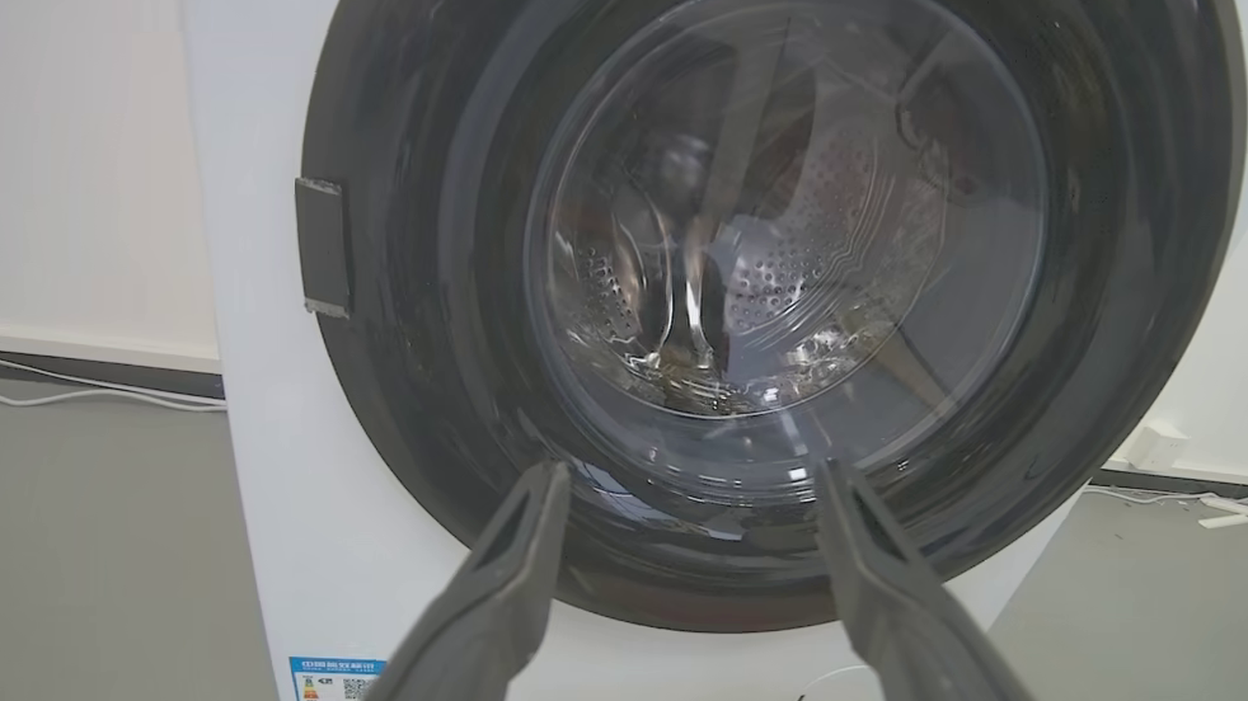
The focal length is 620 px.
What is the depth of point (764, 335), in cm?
40.0
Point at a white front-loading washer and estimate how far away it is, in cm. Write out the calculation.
Location: (686, 221)
Opposite edges: (220, 345), (1185, 345)
Size in the image = 1185 - 220 = 965 px
Actual size ≈ 54.0 cm
Depth = focal length * actual size / size in the image = 620 * 54.0 / 965 = 34.7 cm
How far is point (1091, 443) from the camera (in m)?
0.397
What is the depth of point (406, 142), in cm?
26.2
